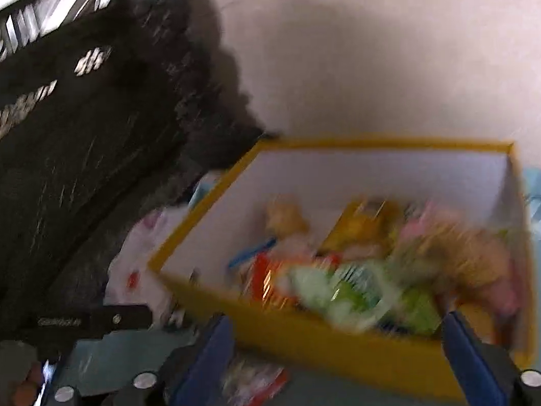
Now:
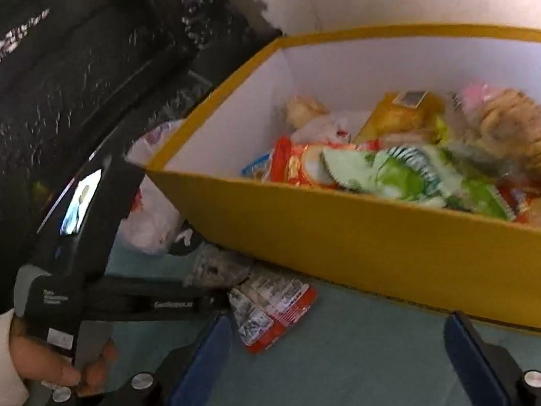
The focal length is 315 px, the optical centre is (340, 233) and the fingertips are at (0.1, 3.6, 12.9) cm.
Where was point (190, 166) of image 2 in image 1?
[183, 265]
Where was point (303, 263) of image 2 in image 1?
[278, 352]
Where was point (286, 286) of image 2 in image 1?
[265, 368]
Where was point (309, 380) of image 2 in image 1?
out of view
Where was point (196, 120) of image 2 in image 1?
[188, 224]
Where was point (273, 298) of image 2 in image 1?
[254, 378]
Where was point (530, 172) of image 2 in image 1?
[457, 285]
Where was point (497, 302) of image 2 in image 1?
[431, 386]
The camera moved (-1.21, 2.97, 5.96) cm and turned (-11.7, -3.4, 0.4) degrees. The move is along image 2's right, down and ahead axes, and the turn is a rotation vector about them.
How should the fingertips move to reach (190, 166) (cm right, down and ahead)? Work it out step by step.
Match in image 1: (183, 265)
Lens distortion: too large to triangulate
Depth by eye ≈ 26.0 cm
Right of the camera ≈ -13.7 cm
Down from the camera ≈ -6.1 cm
Offset = (right, down, depth) - fingertips = (-13.7, -6.1, 26.0) - (0.1, 3.6, 12.9) = (-13.8, -9.7, 13.1) cm
Would closing now pinch that exact spot? no
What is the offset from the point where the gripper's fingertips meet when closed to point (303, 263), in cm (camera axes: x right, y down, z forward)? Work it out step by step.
Match in image 1: (278, 352)
Lens distortion: too large to triangulate
Depth by eye ≈ 22.5 cm
Right of the camera = (x - centre x) · depth / focal length = (303 - 340) · 22.5 / 315 = -2.6 cm
Down from the camera = (y - centre y) · depth / focal length = (263 - 233) · 22.5 / 315 = 2.1 cm
Offset = (right, down, depth) - fingertips = (-2.6, 2.1, 22.5) - (0.1, 3.6, 12.9) = (-2.7, -1.5, 9.6) cm
Would closing now pinch that exact spot? no
